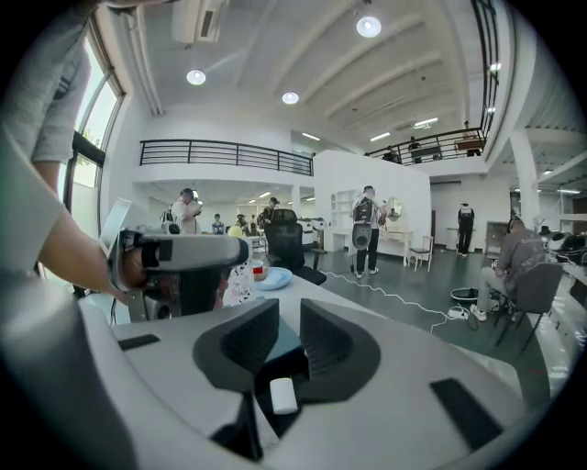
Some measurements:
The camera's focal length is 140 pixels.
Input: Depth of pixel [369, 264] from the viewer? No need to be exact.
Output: 2.5 m
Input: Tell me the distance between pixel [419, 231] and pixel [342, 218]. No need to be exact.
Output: 2.2 m
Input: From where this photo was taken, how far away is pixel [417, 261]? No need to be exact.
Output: 2.4 m
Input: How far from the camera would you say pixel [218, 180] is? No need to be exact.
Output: 3.9 m
